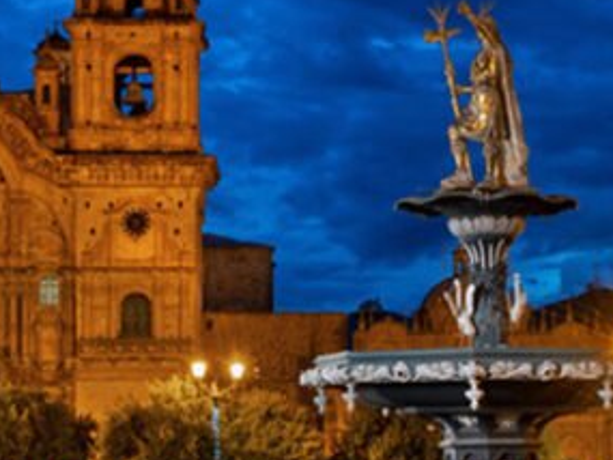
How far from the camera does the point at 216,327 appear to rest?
69.5 meters

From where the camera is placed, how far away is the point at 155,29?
67126mm

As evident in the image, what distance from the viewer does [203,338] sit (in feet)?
224

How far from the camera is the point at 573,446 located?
65182mm

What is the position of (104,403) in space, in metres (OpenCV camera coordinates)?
(-6.30, 5.43, 64.20)

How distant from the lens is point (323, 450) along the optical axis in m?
49.4

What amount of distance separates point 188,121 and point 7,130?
5742 millimetres

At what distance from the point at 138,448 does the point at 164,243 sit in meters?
15.5

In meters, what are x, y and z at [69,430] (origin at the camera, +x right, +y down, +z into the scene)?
(-6.44, 5.50, 56.12)

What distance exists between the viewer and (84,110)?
2633 inches

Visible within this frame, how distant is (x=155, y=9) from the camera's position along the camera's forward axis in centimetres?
6752

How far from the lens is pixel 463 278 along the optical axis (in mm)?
23097

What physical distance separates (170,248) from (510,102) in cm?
4351

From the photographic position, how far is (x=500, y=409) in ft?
69.6

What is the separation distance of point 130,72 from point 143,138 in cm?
268

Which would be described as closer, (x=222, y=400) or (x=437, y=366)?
(x=437, y=366)

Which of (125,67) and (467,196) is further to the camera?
(125,67)

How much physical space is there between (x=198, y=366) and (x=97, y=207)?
22.8 m

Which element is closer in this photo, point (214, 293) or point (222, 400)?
point (222, 400)

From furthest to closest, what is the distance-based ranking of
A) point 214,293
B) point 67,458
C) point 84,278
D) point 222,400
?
point 214,293 > point 84,278 > point 67,458 > point 222,400

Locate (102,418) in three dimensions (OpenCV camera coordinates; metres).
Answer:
(-6.32, 5.85, 63.66)

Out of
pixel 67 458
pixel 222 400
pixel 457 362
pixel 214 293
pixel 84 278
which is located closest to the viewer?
pixel 457 362

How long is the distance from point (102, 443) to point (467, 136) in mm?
33401
